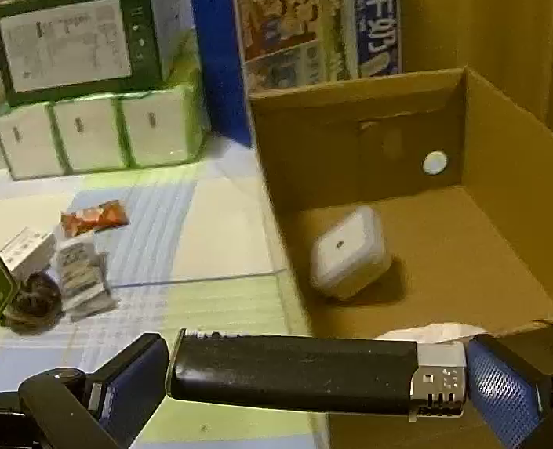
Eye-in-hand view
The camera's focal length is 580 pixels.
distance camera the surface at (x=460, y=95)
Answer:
That's 53.1 cm.
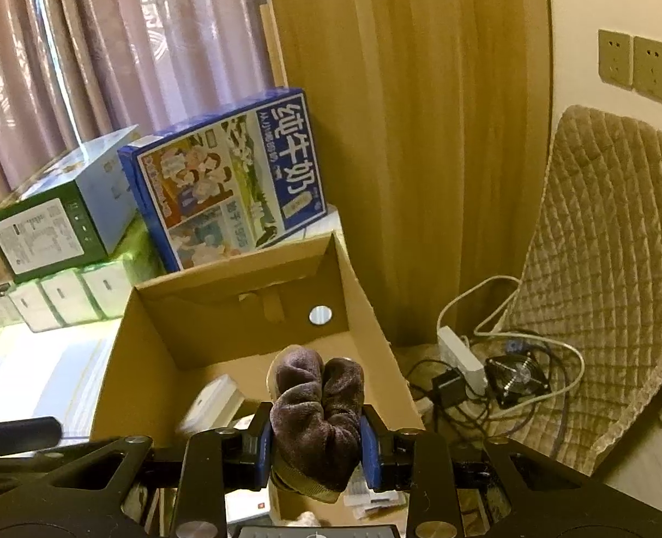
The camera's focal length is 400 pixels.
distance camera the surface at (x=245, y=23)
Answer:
That's 121.2 cm.
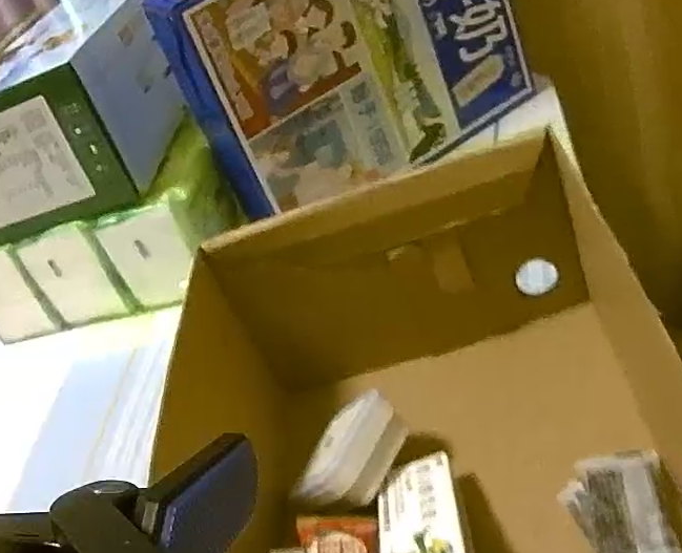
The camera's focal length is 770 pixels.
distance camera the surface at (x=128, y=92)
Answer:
That's 60.7 cm.
